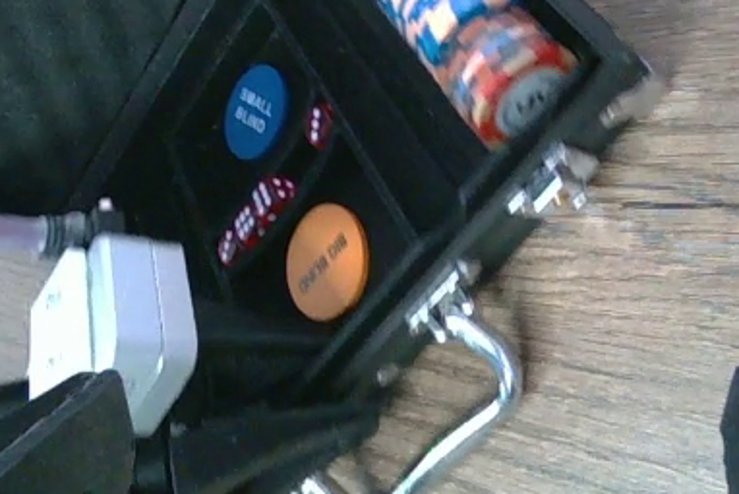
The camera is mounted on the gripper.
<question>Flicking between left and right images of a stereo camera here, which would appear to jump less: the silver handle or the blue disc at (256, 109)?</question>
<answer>The blue disc</answer>
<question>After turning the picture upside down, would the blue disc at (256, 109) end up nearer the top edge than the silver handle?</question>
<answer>No</answer>
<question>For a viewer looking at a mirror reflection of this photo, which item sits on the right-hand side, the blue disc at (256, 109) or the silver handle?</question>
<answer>The blue disc</answer>
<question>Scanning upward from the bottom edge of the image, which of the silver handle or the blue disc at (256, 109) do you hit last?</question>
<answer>The blue disc</answer>
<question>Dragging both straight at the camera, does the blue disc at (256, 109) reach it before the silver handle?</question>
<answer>No</answer>
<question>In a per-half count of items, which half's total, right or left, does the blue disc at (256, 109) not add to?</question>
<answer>Right</answer>
